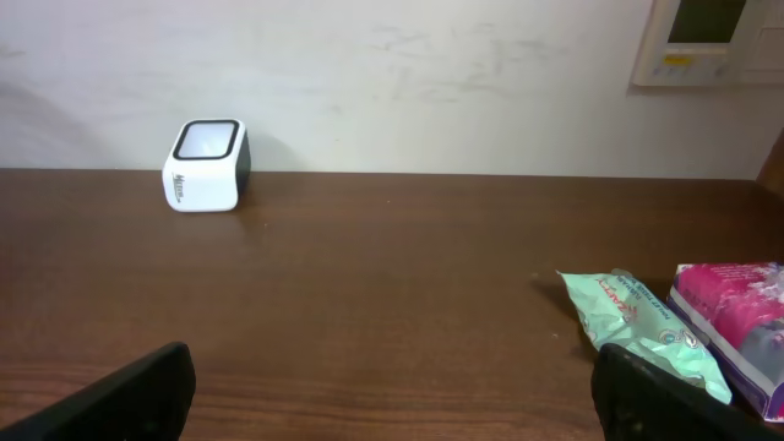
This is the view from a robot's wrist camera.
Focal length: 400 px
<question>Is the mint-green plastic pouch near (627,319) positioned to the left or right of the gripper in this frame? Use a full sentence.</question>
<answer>To line up with the mint-green plastic pouch near (627,319), the gripper must shift right.</answer>
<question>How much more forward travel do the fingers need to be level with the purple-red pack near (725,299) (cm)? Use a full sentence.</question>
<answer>In the pointing direction, the distance still to close between the jaws and the purple-red pack near (725,299) is 17.4 centimeters.</answer>
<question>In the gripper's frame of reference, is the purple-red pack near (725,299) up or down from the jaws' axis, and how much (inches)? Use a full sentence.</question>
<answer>The TCP, moving up or down in the end effector's frame to center on the purple-red pack near (725,299), needs to go 4.2 inches down.</answer>
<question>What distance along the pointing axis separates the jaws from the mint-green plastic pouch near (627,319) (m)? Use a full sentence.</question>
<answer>Counting only the direction the gripper points, the mint-green plastic pouch near (627,319) is ahead of the jaw tips by 0.169 meters.</answer>
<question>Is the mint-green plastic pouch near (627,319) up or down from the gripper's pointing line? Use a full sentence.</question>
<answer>In gripper coordinates, pointing straight at the mint-green plastic pouch near (627,319) requires the gripper to move down.</answer>
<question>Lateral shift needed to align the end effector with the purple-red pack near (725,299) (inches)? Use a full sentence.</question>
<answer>I need to move sideways to line up with the purple-red pack near (725,299), and the move is 9.9 inches to the right.</answer>
